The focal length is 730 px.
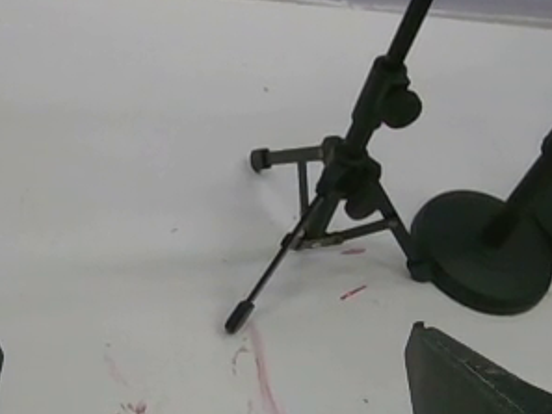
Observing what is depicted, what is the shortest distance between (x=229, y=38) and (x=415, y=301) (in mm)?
299

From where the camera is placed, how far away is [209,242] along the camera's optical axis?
0.501m

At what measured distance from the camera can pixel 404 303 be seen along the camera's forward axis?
20.07 inches

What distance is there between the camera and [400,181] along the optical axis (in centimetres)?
59.4

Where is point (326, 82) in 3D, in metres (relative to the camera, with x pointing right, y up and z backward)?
(0.043, 0.109, -0.656)

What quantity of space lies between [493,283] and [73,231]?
0.295m

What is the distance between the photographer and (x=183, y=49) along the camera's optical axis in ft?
2.085

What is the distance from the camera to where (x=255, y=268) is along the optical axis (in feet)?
1.631

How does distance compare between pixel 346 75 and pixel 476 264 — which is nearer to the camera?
pixel 476 264

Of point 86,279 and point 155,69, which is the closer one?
point 86,279

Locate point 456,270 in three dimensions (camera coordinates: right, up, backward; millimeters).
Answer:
(127, -45, -523)

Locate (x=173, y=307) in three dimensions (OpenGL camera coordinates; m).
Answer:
(-0.065, -0.064, -0.459)

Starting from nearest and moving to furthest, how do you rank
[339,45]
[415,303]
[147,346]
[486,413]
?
1. [486,413]
2. [147,346]
3. [415,303]
4. [339,45]

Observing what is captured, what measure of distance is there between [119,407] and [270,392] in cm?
9.1

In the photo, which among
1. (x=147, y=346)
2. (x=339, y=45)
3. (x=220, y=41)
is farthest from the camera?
(x=339, y=45)

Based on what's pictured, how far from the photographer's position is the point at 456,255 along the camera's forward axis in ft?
1.745

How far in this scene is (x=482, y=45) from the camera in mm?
764

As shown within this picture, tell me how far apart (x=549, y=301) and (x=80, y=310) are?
1.117 feet

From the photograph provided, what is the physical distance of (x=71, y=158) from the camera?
51.9 centimetres

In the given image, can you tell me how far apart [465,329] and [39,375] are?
28.6 cm

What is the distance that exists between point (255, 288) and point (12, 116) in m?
0.231

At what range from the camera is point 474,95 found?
701mm

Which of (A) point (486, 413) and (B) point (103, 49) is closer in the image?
(A) point (486, 413)
